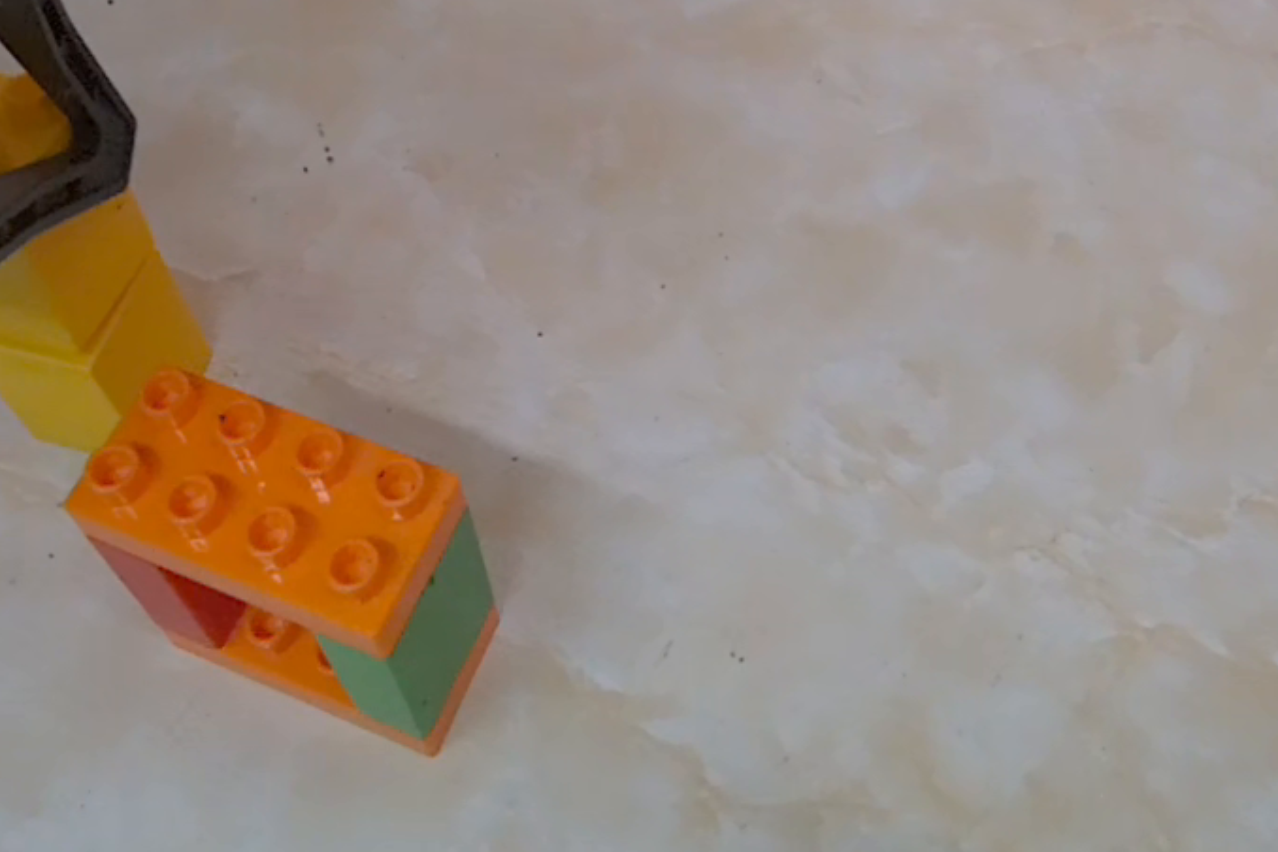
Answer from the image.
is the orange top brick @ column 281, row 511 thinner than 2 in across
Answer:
Yes.
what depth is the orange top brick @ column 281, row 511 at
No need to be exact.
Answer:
9 in.
